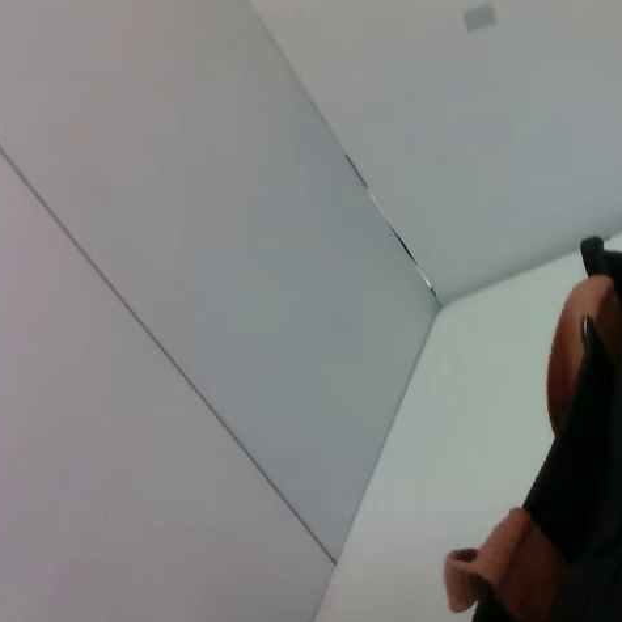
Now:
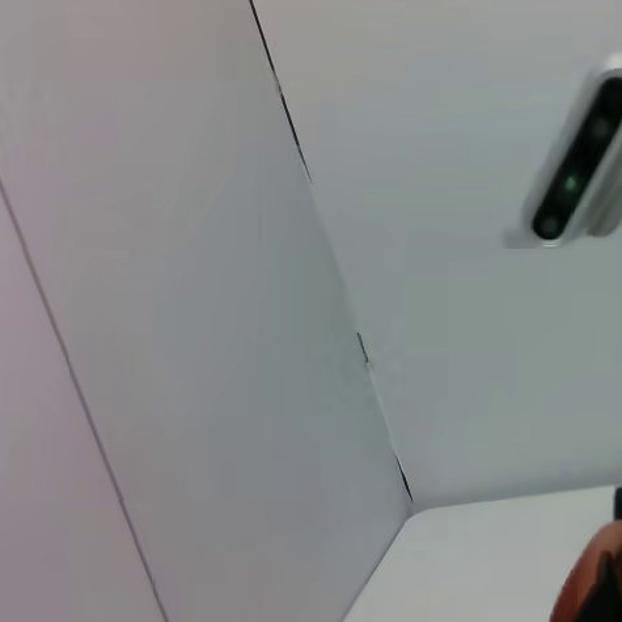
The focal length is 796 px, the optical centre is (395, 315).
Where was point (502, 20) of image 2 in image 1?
out of view
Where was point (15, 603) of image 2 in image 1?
[103, 459]
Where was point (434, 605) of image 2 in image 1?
[475, 381]
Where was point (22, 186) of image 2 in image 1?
out of view
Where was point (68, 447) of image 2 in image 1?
[104, 320]
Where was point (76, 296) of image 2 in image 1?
[63, 183]
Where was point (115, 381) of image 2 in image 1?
[127, 253]
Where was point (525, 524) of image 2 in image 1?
[545, 291]
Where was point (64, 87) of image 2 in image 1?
out of view
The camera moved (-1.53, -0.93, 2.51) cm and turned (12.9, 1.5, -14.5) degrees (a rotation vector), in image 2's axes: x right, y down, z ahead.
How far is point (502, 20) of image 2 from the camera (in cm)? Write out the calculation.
In image 1: out of view, so can't triangulate
Estimated depth ≈ 76.2 cm
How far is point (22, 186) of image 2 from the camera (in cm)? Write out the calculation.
In image 1: out of view, so can't triangulate
Estimated depth ≈ 49.2 cm
